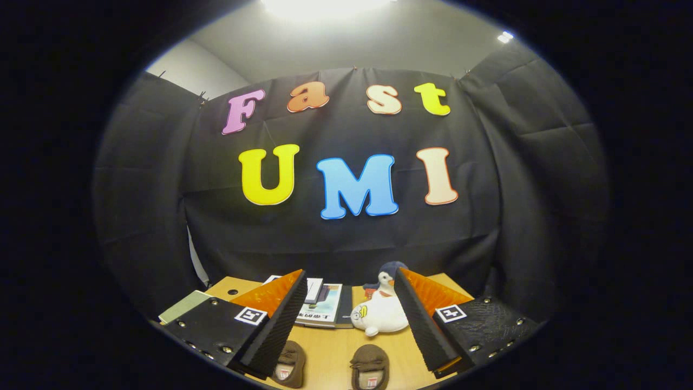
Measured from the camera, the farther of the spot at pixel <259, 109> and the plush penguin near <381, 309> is the spot at pixel <259, 109>.
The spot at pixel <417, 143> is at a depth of 772 millimeters.
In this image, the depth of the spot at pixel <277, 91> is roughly 783 millimeters.
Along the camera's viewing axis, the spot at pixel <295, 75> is 783 millimeters out.
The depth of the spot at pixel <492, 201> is 672 millimeters.
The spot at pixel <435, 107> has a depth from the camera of 770 millimeters.
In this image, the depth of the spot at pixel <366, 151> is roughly 780 millimeters.
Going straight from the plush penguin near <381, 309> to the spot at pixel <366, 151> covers 708 millimeters.
